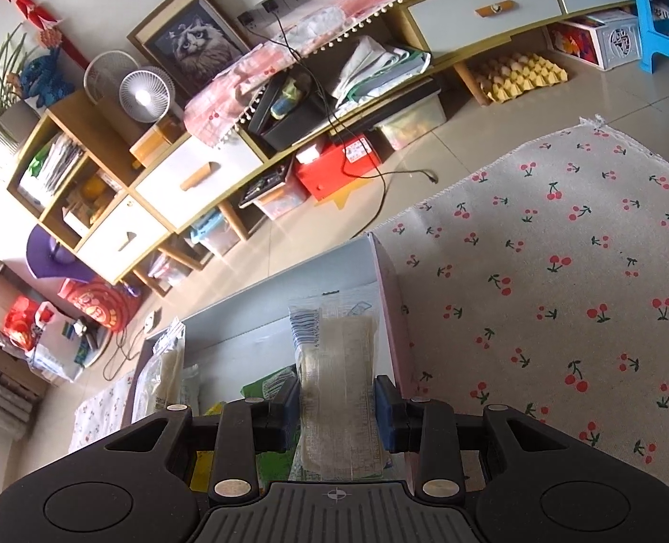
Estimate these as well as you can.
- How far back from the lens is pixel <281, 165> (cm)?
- 101 centimeters
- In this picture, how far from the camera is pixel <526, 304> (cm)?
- 19 centimeters
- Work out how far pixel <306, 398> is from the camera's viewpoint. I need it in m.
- 0.12 meters
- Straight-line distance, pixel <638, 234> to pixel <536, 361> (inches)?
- 4 inches
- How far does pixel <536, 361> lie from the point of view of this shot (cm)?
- 17 centimeters
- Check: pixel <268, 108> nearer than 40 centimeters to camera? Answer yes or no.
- no
